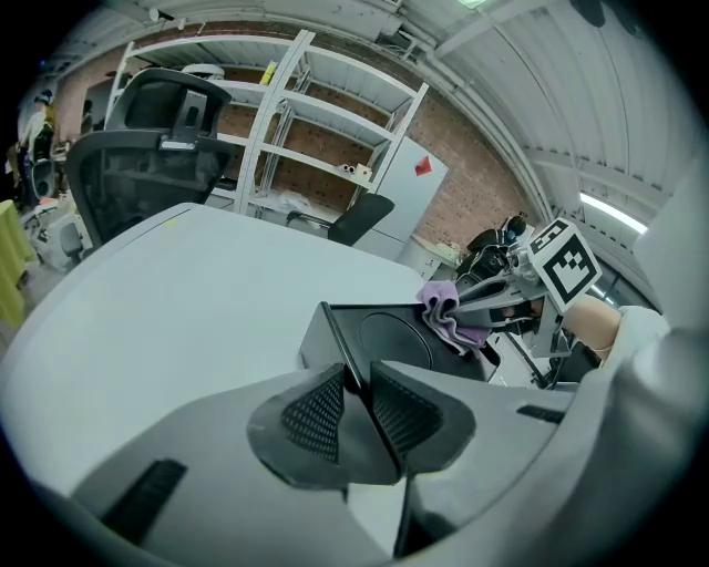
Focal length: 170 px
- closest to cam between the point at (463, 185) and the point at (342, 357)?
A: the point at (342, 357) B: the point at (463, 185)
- A
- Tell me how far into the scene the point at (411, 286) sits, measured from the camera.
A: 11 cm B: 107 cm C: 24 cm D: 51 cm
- D
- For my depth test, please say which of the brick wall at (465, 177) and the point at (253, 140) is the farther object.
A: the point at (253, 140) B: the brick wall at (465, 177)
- B
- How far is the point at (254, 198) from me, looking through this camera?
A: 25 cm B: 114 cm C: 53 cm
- B
